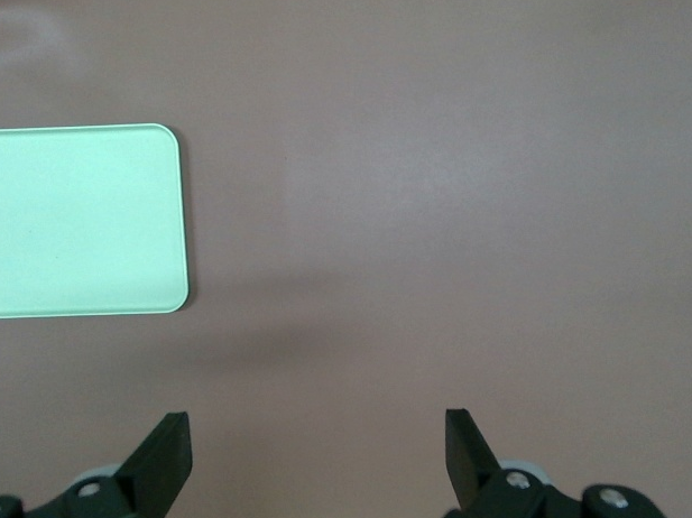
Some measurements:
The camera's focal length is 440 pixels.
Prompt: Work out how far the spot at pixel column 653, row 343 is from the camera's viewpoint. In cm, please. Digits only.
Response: 62.8

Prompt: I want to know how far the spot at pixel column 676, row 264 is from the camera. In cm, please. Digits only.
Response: 61.6

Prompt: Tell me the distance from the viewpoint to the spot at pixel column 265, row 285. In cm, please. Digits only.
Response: 62.6

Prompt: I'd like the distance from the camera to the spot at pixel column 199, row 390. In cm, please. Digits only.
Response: 64.1

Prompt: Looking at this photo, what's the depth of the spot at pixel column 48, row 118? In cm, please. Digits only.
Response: 60.6

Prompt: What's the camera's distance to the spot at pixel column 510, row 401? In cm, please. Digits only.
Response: 63.8

